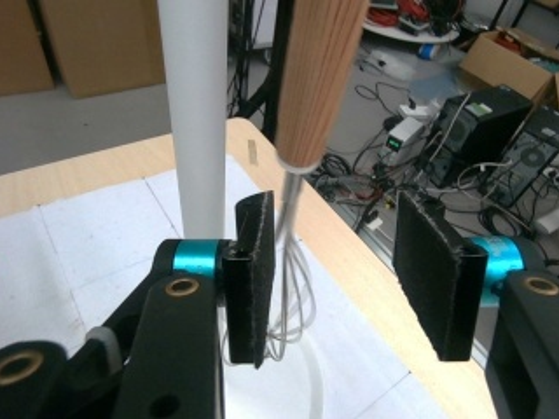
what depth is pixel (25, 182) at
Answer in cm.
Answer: 51.7 centimetres.
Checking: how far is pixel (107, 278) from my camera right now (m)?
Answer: 0.420 metres.
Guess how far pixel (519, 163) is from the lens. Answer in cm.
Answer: 143.1 centimetres.
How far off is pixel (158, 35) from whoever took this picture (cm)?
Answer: 165.8 centimetres.
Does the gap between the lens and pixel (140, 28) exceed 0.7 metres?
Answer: Yes.
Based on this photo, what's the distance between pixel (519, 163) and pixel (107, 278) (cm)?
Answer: 153.2 centimetres.
